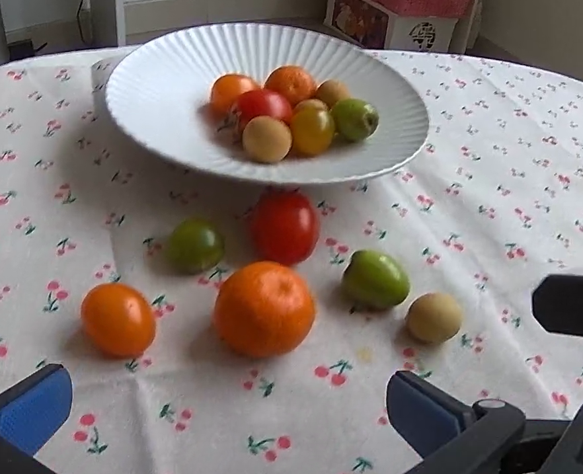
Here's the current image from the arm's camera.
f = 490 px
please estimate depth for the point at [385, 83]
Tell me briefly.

The point at [385, 83] has a depth from the camera of 347 mm.

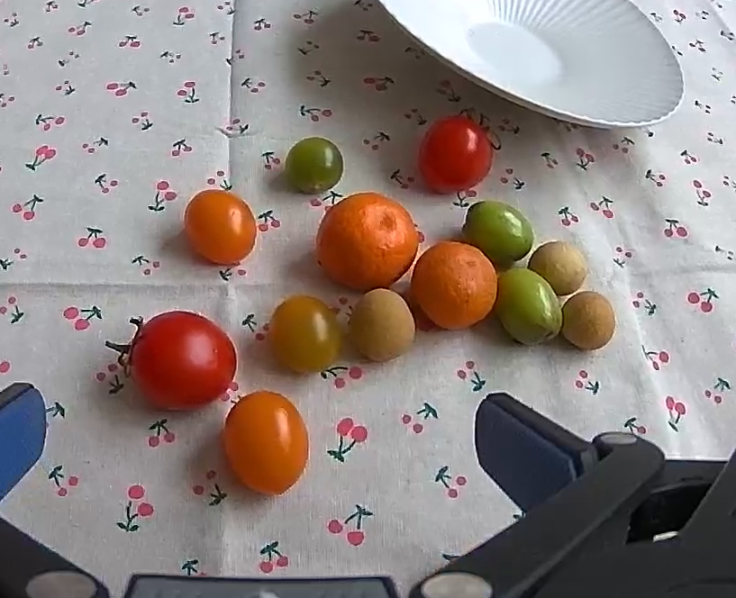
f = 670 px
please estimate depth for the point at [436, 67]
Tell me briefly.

The point at [436, 67] has a depth from the camera of 387 mm.

